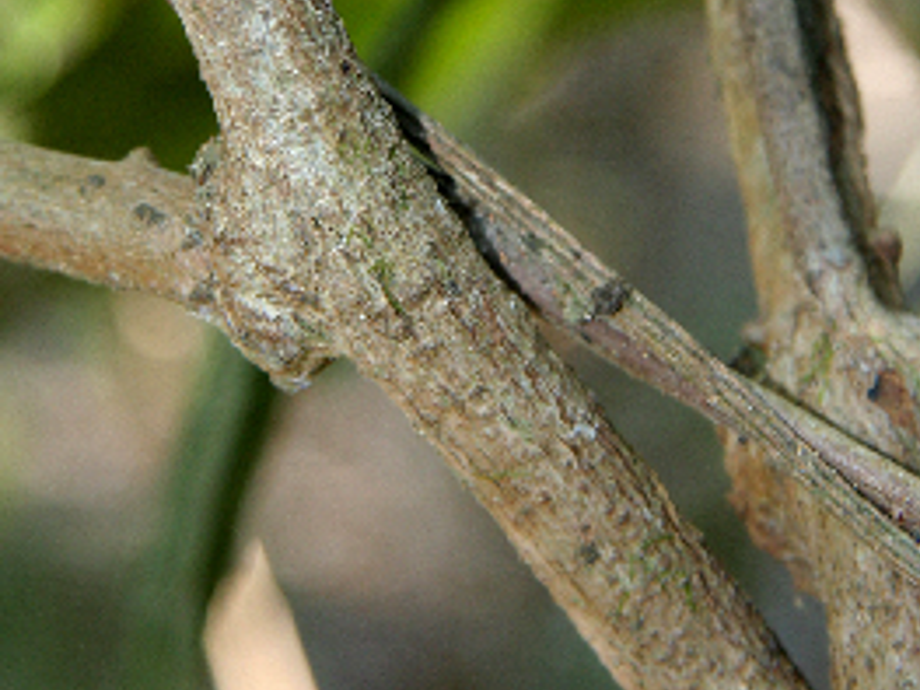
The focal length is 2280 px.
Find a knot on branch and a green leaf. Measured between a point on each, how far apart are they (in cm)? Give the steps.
Knot on branch: at (260, 274), depth ≈ 18.2 cm
Green leaf: at (190, 579), depth ≈ 25.6 cm
Difference across the image ≈ 4.4 cm
Depth difference = 25.6 - 18.2 = 7.4 cm
Distance = √(difference across the image² + depth difference²) = √(4.4² + 7.4²) = 8.6 cm
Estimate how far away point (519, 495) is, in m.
0.19
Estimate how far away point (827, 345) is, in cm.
19.7
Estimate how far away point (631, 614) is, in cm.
19.1
